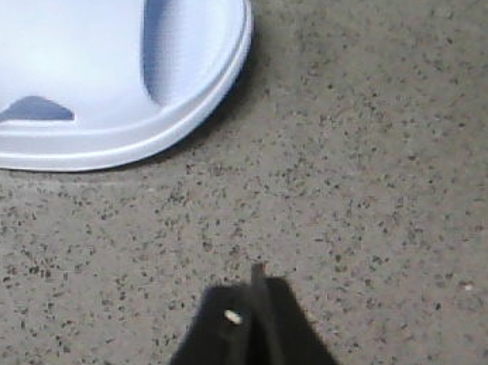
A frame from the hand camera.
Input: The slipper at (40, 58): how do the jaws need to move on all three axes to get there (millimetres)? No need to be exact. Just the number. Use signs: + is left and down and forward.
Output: (84, -5, 179)
